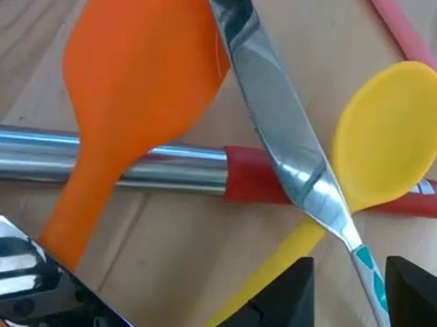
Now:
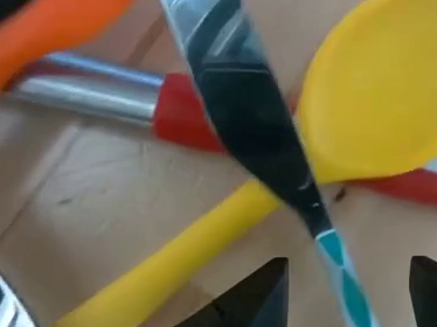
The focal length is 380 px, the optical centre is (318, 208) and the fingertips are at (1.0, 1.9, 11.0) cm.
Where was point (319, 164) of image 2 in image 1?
[349, 198]
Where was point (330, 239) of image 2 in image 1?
[362, 252]
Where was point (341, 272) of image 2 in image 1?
[373, 273]
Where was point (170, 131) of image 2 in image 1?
[239, 191]
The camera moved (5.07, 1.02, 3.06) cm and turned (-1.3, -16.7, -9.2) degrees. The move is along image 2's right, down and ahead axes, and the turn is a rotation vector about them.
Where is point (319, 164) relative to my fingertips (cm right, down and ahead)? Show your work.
Same point in image 1: (349, 198)
Lens distortion: small
Without the rotation = (349, 198) rotated by (1.3, 16.7, 9.2) degrees = (468, 203)
Disparity in x = 468 − 319 = 149 px
Pixels from centre = 468 − 318 = 150 px
Depth = (focal length × move right − pixels from centre × move ahead) ÷ disparity = (380 × 5.07 − 150 × 3.06) ÷ 149 = (1926.6 − 459) ÷ 149 = 1467.6 ÷ 149 = 9.8 cm
Right of the camera = (x − centre x) × depth ÷ focal length = (319 − 318) × 9.8 ÷ 380 = 0.0 cm
Down from the camera = (y − centre y) × depth ÷ focal length = (164 − 208) × 9.8 ÷ 380 = -1.1 cm
From the fingertips = (right, down, depth) − fingertips = (0.0, -1.1, 9.8) − (1.0, 1.9, 11.0) = (-1.0, -3.0, -1.2) cm
Would closing now pinch that exact spot? no
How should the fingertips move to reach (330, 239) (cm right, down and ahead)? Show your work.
Same point in image 1: (362, 252)
Lens distortion: small
Without the rotation = (362, 252) rotated by (1.3, 16.7, 9.2) degrees = (473, 263)
Disparity in x = 473 − 330 = 143 px
Pixels from centre = 473 − 318 = 155 px
Depth = (focal length × move right − pixels from centre × move ahead) ÷ disparity = (380 × 5.07 − 155 × 3.06) ÷ 143 = (1926.6 − 474.3) ÷ 143 = 1452.3 ÷ 143 = 10.2 cm
Right of the camera = (x − centre x) × depth ÷ focal length = (330 − 318) × 10.2 ÷ 380 = 0.3 cm
Down from the camera = (y − centre y) × depth ÷ focal length = (239 − 208) × 10.2 ÷ 380 = 0.8 cm
From the fingertips = (right, down, depth) − fingertips = (0.3, 0.8, 10.2) − (1.0, 1.9, 11.0) = (-0.7, -1.1, -0.8) cm
Would closing now pinch that exact spot? maybe
